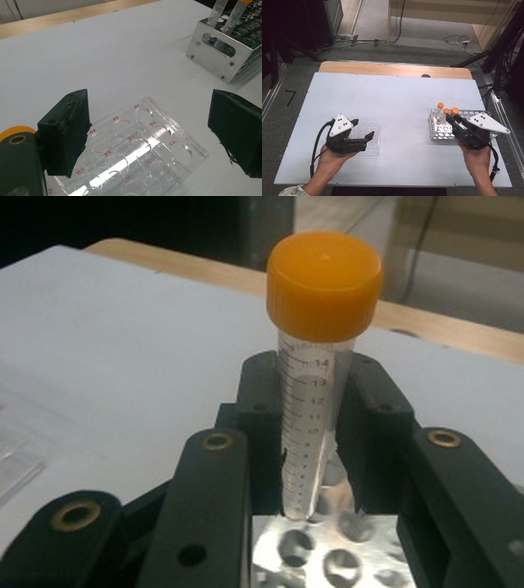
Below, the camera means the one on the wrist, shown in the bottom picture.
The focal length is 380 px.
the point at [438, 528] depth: 65 mm
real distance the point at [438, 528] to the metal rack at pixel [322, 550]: 124 mm
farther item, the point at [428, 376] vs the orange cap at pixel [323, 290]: The point at [428, 376]
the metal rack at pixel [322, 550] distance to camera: 178 mm
